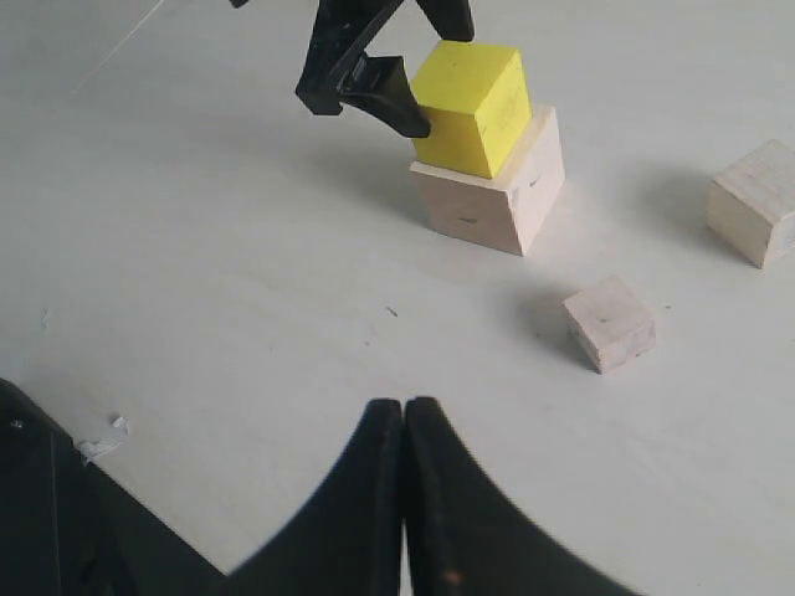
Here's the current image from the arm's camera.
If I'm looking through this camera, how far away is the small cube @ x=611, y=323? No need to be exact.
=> Maybe 38 cm.
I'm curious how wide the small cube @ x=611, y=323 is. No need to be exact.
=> Probably around 5 cm.
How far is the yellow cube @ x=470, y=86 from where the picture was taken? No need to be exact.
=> 39 cm, roughly.
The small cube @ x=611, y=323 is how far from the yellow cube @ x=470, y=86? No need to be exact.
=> Approximately 17 cm.
